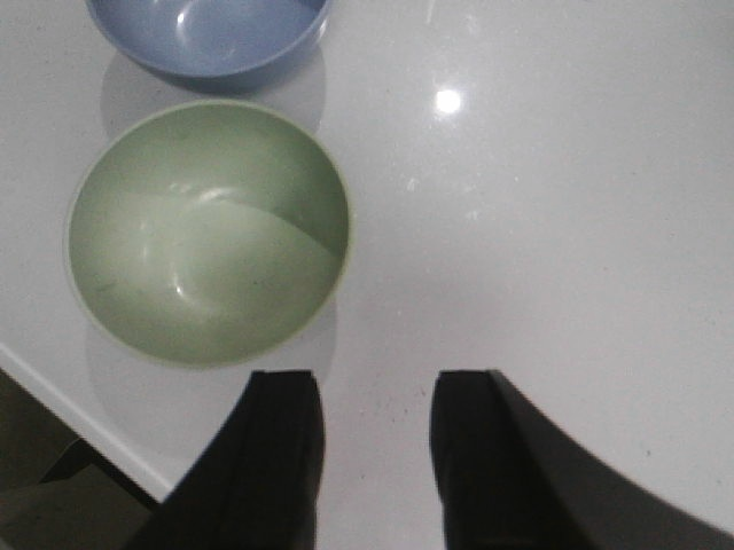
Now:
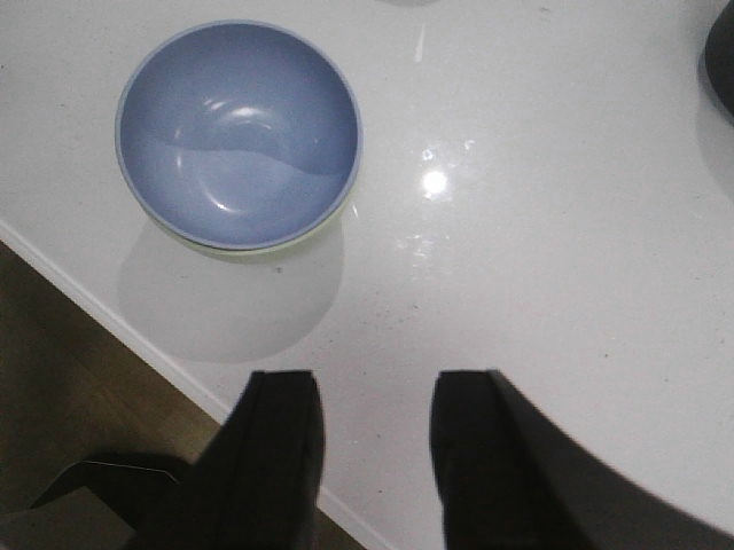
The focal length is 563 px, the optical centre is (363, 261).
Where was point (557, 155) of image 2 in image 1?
[600, 190]
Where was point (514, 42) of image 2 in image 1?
[549, 32]
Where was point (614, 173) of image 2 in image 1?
[670, 215]
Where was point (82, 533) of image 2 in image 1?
[89, 520]
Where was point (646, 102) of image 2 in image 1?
[714, 114]
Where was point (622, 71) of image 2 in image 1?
[685, 71]
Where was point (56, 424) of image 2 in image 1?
hidden
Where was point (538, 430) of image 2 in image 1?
on the gripper
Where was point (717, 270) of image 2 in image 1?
out of view
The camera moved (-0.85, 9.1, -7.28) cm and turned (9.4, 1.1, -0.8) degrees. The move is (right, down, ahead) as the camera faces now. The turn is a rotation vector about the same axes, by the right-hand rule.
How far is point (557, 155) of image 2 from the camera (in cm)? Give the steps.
Same point in image 1: (600, 190)
Lens distortion: small
With the camera's turn undone = (600, 190) rotated by (-9.4, -1.1, 0.8) degrees = (586, 286)
Disparity in y = 286 - 155 = 131 px
Pixels from centre = 286 - 261 = 25 px
Depth = (focal length * move down - pixels from centre * move ahead) / disparity = (563 * 9.1 - 25 * (-7.28)) / 131 = (5123.3 - (-182)) / 131 = 5305.3 / 131 = 40.5 cm
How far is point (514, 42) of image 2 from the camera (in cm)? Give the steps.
Same point in image 1: (549, 32)
Lens distortion: small
With the camera's turn undone = (549, 32) rotated by (-9.4, -1.1, 0.8) degrees = (531, 137)
Disparity in y = 137 - 42 = 95 px
Pixels from centre = 137 - 261 = -124 px
Depth = (focal length * move down - pixels from centre * move ahead) / disparity = (563 * 9.1 - (-124) * (-7.28)) / 95 = (5123.3 - 902.72) / 95 = 4220.58 / 95 = 44.4 cm
